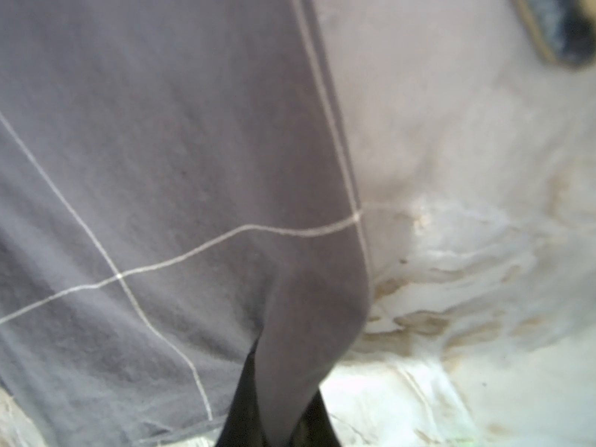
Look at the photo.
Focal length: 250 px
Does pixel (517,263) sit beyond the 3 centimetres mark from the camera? yes
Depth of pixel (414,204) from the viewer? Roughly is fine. approx. 7 centimetres
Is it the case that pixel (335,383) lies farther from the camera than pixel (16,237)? yes
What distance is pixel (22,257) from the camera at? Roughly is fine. approx. 7 centimetres
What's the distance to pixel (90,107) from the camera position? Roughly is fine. approx. 5 centimetres
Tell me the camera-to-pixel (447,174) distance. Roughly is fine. approx. 7 centimetres
